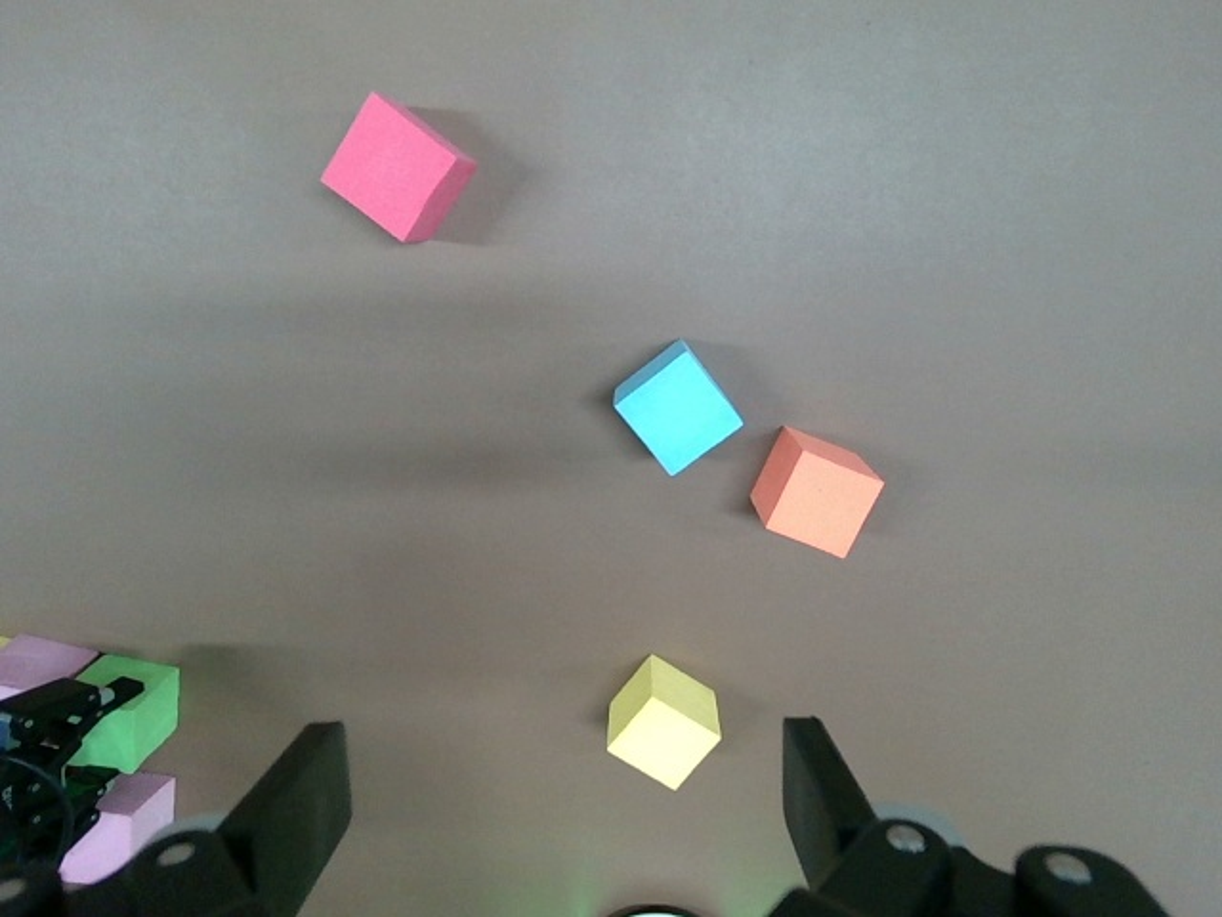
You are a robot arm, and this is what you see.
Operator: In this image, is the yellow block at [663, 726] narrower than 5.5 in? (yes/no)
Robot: yes
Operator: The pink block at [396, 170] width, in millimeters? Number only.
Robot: 71
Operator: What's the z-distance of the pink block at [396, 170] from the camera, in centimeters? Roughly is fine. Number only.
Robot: 43
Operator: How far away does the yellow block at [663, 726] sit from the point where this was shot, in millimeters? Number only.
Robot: 543
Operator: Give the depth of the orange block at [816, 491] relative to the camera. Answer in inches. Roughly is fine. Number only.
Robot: 19
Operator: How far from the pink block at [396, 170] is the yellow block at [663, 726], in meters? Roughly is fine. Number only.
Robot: 0.42
